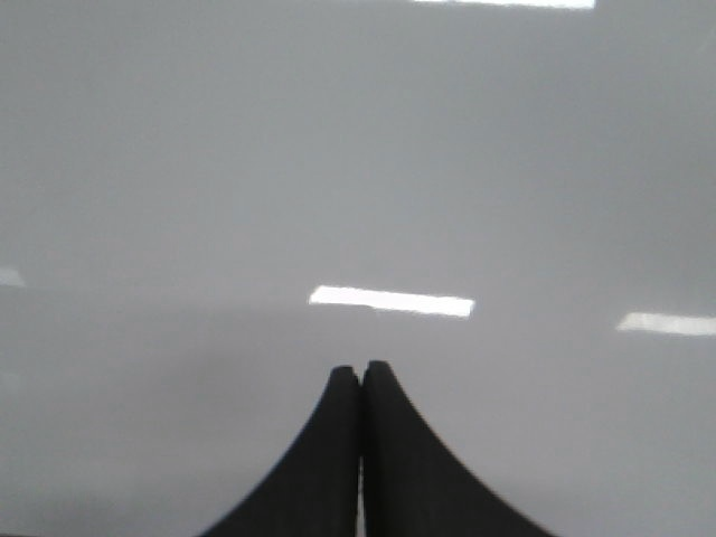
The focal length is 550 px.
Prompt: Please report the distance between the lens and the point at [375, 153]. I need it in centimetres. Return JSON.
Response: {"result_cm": 20.8}

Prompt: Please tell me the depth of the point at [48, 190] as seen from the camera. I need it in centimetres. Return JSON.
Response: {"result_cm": 20.5}

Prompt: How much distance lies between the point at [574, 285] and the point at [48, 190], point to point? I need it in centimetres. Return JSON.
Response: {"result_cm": 19.8}

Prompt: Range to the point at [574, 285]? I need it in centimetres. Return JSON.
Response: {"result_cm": 20.3}

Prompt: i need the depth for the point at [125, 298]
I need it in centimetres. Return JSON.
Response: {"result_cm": 20.3}

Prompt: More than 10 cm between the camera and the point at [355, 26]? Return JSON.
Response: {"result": true}

